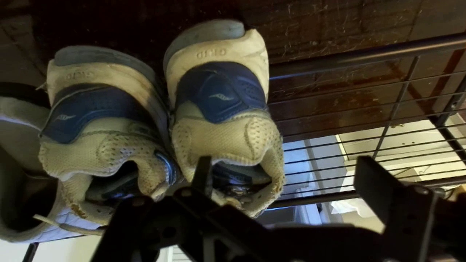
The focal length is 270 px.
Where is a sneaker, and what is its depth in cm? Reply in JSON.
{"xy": [106, 146], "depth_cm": 17.3}
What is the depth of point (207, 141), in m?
0.169
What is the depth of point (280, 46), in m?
0.396
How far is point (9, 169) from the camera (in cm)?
26.7
